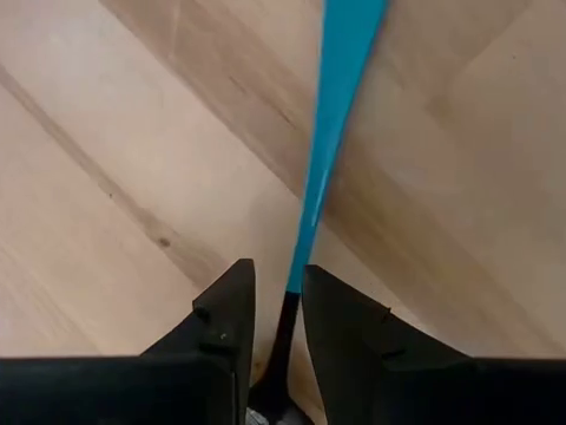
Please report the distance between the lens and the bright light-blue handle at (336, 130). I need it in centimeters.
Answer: 12.0 centimeters or so.
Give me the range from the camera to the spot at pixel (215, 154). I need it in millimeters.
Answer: Close to 129 millimeters.
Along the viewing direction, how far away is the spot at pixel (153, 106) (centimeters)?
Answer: Roughly 12.9 centimeters.
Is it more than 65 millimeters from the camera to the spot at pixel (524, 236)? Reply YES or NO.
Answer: YES
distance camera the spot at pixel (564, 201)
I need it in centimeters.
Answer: Close to 12.3 centimeters.
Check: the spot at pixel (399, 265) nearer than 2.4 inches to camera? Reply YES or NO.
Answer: NO
